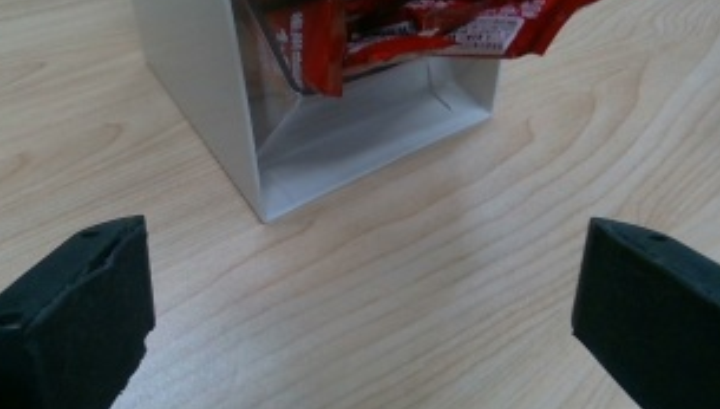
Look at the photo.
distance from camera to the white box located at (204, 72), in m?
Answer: 0.196 metres.
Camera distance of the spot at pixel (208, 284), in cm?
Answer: 19.2 centimetres.
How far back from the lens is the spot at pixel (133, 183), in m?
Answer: 0.215 metres.
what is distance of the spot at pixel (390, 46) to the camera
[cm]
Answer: 14.2 centimetres.
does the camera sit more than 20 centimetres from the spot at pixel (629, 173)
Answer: Yes.
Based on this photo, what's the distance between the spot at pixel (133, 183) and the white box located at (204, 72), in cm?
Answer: 6.0 centimetres.
